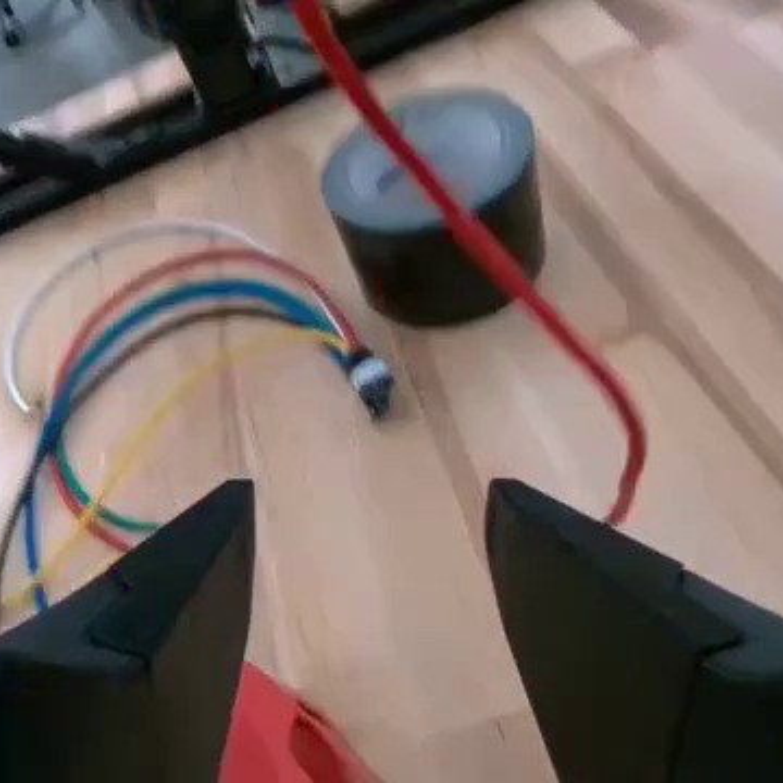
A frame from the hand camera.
I need to point straight at the black spool @ (466,127). How much left/right, how much up/down, in centimetres? Answer in JSON. Count right and up as positive.
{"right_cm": 6.7, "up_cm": 5.3}
Is the black spool @ (466,127) beyond where the jaws end up after a 20 cm advance along their pointing direction? Answer in JSON.
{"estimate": true}
